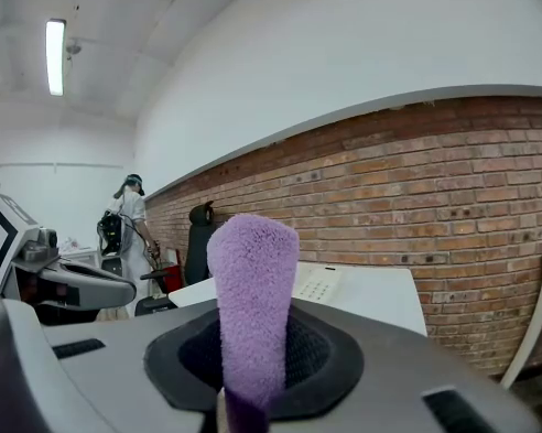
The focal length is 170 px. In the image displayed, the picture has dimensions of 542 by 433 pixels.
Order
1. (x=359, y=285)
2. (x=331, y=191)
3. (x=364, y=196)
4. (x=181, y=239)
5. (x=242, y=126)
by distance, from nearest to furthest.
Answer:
(x=359, y=285) → (x=364, y=196) → (x=331, y=191) → (x=242, y=126) → (x=181, y=239)

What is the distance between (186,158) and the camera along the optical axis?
50.27 inches

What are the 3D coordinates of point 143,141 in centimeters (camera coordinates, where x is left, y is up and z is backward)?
(202.6, 121.5, -210.8)

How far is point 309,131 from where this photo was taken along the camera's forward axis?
0.821 metres

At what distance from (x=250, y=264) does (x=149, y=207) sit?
3.095m

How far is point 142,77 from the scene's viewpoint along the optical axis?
62.55 inches

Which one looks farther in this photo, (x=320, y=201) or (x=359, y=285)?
(x=320, y=201)

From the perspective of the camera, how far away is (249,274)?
0.218ft

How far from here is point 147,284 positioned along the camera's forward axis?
1147 mm

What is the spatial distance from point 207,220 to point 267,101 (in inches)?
31.88

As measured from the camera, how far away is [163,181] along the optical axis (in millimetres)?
1613

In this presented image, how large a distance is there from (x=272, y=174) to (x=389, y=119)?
2.170 ft

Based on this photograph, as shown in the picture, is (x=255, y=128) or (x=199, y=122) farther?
(x=199, y=122)

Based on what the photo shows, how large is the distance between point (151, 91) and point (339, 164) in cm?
310.1

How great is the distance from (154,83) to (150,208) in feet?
6.655

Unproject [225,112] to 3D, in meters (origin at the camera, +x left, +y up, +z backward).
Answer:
(0.293, 0.686, -0.968)

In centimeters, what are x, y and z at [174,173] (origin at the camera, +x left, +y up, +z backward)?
(92.8, 41.8, -143.0)

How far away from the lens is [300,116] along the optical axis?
2.276 feet

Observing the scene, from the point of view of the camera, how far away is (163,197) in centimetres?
196.8

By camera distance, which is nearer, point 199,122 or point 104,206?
point 199,122

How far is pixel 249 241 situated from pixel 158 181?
2.171m

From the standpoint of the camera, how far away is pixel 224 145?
990mm

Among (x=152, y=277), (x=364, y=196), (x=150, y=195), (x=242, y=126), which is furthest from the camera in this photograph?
(x=150, y=195)
